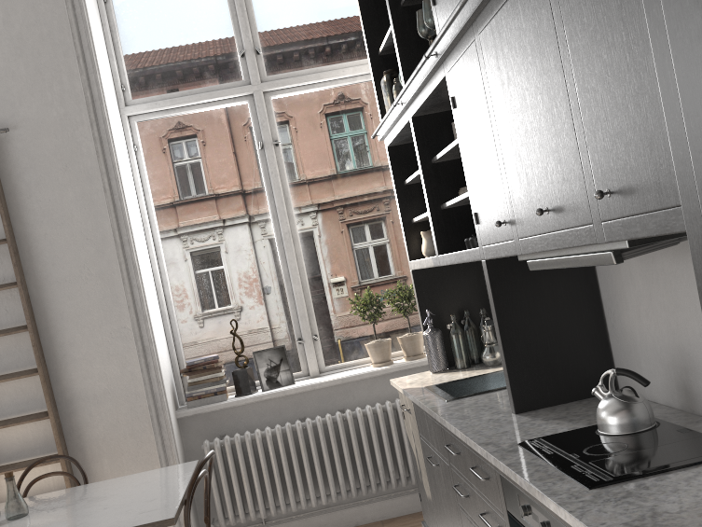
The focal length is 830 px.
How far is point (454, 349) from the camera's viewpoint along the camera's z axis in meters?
4.46

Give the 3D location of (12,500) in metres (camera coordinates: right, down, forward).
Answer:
(-1.54, 1.08, 3.74)

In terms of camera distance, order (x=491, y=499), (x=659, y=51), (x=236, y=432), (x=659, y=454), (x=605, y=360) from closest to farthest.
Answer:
1. (x=659, y=51)
2. (x=659, y=454)
3. (x=491, y=499)
4. (x=605, y=360)
5. (x=236, y=432)

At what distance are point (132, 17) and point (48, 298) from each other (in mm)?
1923

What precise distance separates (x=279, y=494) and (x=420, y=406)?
1669 millimetres

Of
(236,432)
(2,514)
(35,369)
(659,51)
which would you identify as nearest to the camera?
(659,51)

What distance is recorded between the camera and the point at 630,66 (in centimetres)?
166

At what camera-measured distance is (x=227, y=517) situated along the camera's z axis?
5134 mm

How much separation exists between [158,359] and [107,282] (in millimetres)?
542

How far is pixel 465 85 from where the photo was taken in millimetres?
2848

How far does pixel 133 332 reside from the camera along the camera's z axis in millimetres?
4804

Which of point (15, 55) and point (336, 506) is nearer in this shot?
point (15, 55)

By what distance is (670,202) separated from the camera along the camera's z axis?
5.26 feet

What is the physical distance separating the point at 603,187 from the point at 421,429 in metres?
2.37

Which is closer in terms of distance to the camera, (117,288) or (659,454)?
(659,454)

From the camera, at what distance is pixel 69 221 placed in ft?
15.9

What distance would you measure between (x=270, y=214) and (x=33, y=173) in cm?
147

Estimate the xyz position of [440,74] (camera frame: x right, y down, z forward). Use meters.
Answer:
(0.34, -0.72, 3.16)

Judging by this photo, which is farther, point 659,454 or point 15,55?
point 15,55

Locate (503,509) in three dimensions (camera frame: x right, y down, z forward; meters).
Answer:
(0.49, 0.79, 2.62)

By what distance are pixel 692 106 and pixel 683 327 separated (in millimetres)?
1562

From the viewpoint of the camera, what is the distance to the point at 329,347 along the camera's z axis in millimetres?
5462

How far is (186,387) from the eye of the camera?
5101mm
